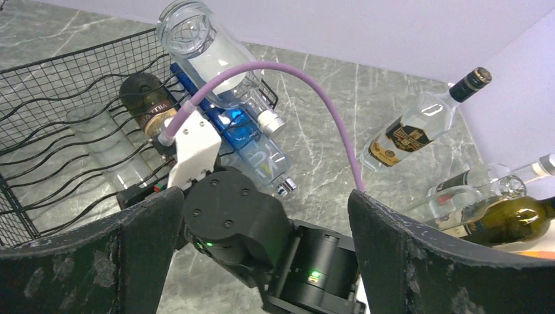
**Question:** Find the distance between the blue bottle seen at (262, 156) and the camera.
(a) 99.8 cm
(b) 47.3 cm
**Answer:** (b) 47.3 cm

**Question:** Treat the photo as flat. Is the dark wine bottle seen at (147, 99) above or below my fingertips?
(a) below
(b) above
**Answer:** (b) above

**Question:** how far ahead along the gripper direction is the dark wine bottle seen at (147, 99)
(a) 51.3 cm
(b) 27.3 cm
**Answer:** (b) 27.3 cm

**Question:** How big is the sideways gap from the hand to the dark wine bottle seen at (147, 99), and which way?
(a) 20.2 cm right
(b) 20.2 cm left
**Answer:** (b) 20.2 cm left

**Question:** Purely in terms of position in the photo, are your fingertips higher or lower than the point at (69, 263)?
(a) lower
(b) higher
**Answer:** (b) higher

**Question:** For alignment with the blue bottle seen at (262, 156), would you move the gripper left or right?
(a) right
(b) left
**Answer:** (b) left

